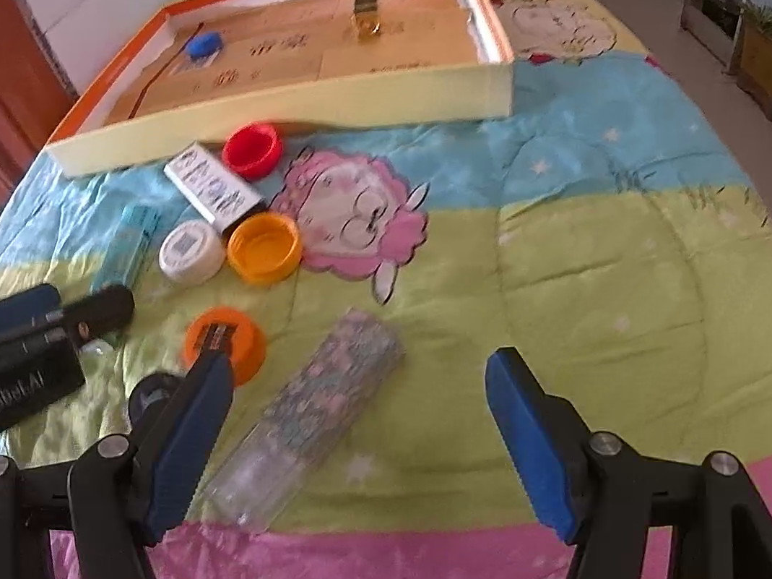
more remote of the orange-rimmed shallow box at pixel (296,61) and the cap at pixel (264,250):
orange-rimmed shallow box
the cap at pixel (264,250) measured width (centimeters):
3.1
